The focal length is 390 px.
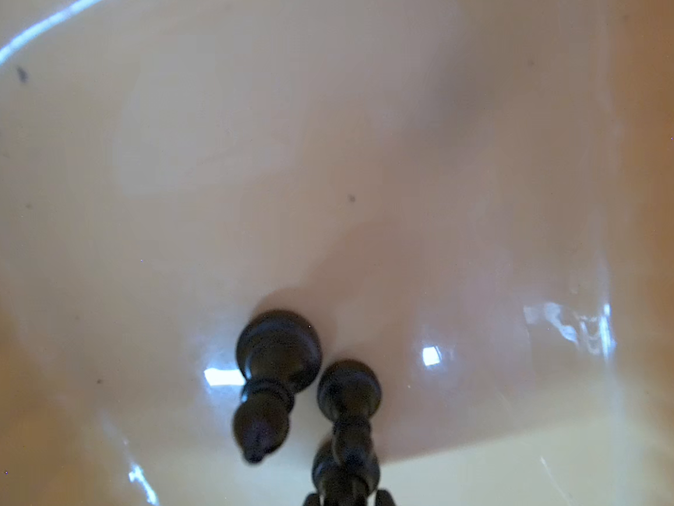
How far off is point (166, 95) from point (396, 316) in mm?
66

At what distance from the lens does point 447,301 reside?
0.301ft

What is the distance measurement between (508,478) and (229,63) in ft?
0.388

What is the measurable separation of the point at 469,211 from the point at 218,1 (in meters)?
0.063

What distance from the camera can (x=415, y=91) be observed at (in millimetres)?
82

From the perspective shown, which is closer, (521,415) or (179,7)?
(179,7)

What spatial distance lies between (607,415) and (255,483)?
9.6cm

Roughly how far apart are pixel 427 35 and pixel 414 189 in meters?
0.027

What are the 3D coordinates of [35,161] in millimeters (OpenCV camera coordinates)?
(-63, -18, 85)

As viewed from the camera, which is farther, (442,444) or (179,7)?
(442,444)

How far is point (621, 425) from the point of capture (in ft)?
0.324

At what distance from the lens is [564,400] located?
0.098 m

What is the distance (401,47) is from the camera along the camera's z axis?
0.262 ft

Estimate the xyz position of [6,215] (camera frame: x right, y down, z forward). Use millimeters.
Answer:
(-71, -7, 87)

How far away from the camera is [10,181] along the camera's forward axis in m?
0.086

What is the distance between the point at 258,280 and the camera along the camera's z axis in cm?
9.1

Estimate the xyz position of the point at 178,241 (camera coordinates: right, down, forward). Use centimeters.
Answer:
(-3.5, -0.2, 8.9)

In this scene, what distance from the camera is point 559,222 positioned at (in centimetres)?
8.7

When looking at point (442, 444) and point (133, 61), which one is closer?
point (133, 61)

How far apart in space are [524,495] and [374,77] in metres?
0.110

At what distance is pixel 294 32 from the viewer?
79mm
